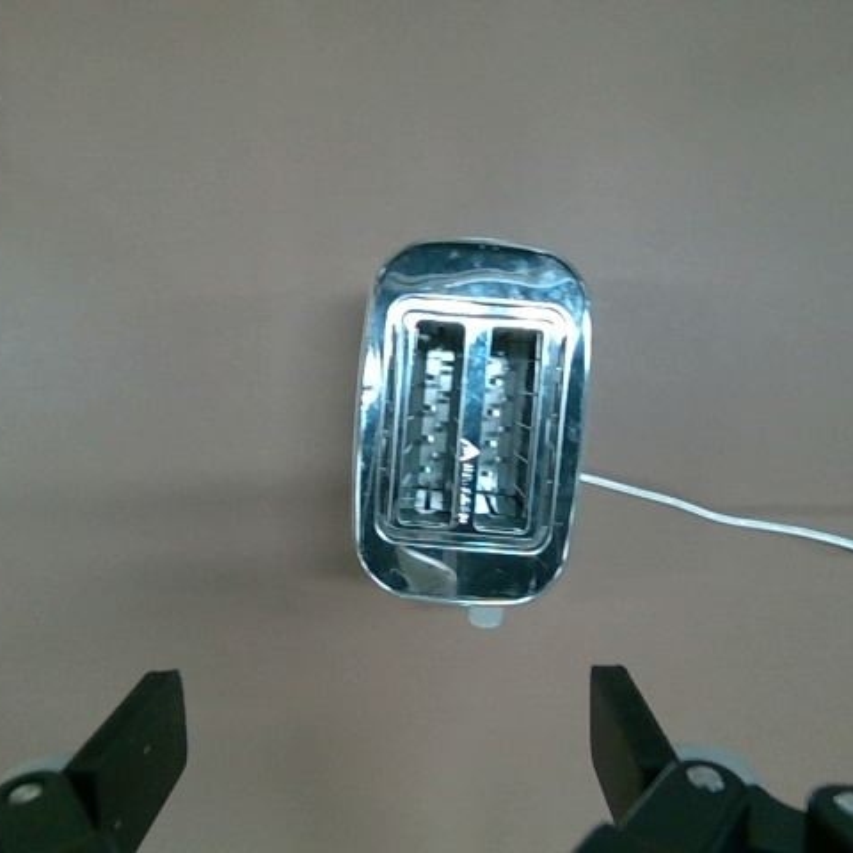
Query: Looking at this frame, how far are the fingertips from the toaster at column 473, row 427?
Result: About 312mm from the toaster at column 473, row 427.
